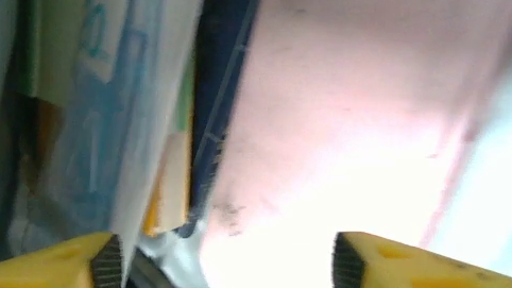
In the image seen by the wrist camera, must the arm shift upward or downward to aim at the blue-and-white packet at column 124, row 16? up
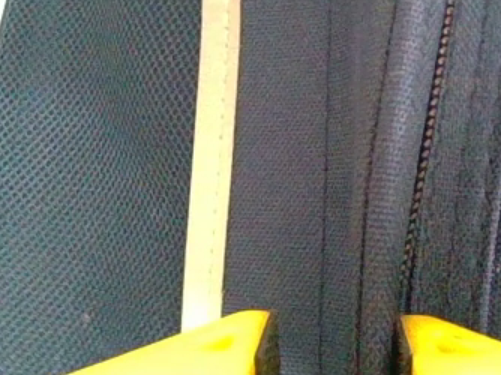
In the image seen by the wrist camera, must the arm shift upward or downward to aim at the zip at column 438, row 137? up
